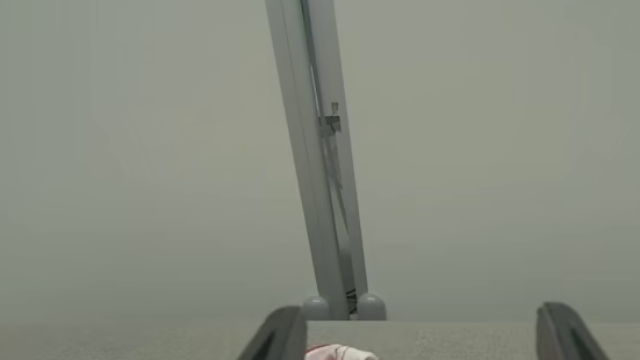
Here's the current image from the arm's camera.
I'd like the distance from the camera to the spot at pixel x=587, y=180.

The spot at pixel x=587, y=180 sits about 652mm away.

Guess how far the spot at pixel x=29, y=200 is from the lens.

Roughly 894mm from the viewpoint.

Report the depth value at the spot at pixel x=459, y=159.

696mm, roughly.

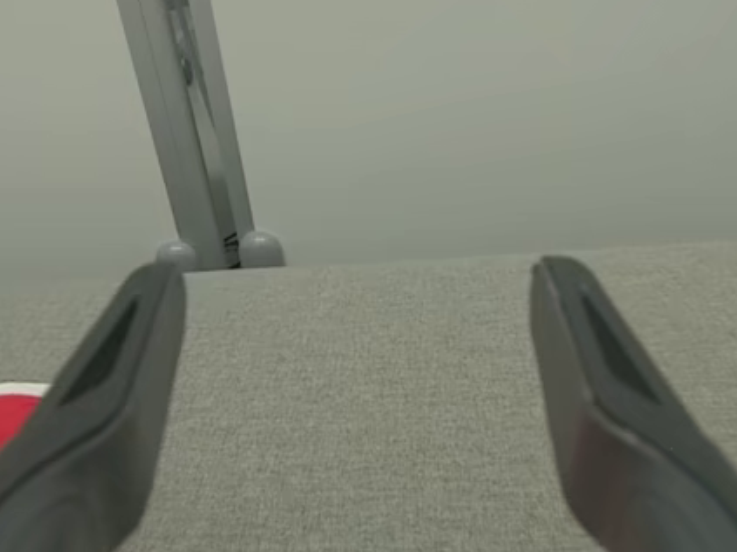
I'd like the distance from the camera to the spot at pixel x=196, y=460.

The spot at pixel x=196, y=460 sits about 331mm away.

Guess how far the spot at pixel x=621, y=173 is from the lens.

Roughly 719mm from the viewpoint.

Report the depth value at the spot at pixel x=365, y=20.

671mm, roughly.

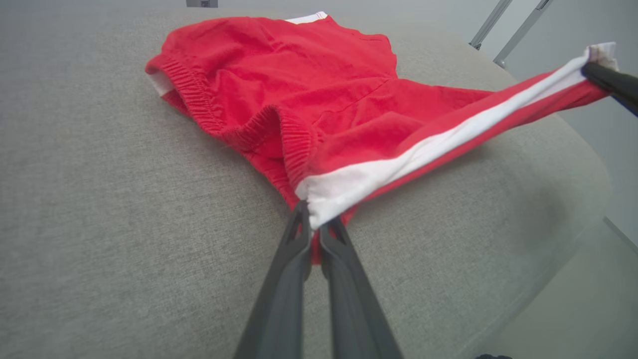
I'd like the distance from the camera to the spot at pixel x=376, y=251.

The spot at pixel x=376, y=251 sits about 176mm away.

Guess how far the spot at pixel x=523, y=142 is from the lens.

Roughly 319mm from the viewpoint.

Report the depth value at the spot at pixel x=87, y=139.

157mm, roughly.

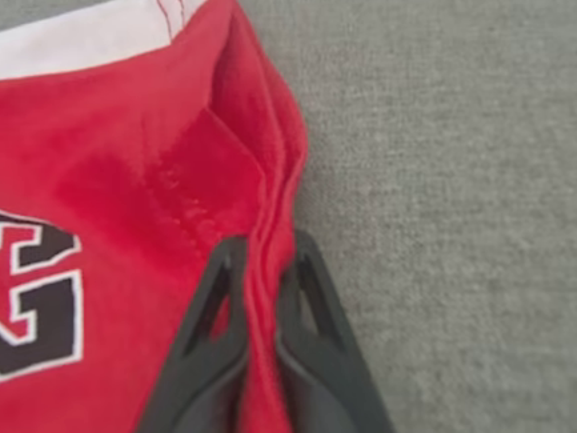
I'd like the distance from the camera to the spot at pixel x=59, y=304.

The spot at pixel x=59, y=304 sits about 103mm away.

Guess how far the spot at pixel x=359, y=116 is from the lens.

Roughly 140mm from the viewpoint.

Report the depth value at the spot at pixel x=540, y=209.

116mm, roughly.

